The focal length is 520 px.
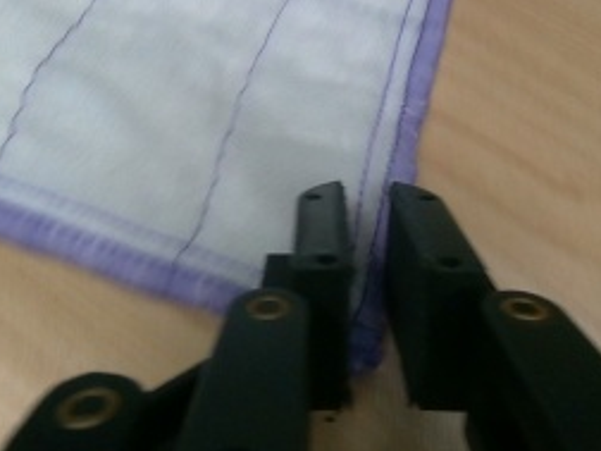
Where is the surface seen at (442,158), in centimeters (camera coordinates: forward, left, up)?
(12.6, -3.5, 1.7)

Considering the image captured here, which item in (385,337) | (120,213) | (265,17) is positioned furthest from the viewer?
(265,17)

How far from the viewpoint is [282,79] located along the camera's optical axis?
0.430 feet

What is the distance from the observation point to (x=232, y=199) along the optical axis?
0.12 meters

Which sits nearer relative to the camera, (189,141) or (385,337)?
(385,337)

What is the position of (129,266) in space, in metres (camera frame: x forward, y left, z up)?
(0.109, 0.035, -0.008)

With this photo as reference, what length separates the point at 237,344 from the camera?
0.202ft

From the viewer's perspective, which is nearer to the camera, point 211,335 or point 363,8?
point 211,335

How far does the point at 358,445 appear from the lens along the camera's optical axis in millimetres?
99

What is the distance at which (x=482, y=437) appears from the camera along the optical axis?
6.9 centimetres

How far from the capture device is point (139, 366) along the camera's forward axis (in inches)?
3.97

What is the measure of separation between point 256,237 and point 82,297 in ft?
0.12

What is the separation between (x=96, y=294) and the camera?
0.11m

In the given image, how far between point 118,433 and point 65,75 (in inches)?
3.97

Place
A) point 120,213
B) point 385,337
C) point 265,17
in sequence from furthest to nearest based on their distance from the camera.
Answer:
point 265,17 > point 120,213 > point 385,337

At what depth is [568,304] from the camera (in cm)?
11.4

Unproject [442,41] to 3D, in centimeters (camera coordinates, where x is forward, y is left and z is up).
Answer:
(14.1, -4.0, 5.1)

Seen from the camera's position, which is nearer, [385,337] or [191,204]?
[385,337]

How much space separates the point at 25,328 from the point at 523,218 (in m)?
0.11

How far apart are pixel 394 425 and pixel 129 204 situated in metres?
0.07

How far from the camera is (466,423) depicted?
0.08 metres

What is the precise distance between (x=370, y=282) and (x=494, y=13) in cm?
10.0
